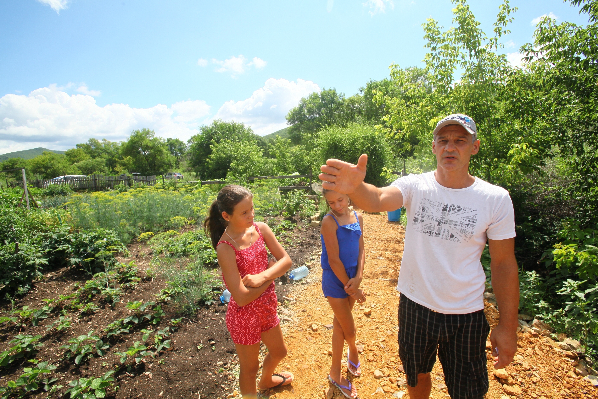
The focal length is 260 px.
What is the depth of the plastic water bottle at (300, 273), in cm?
437.5
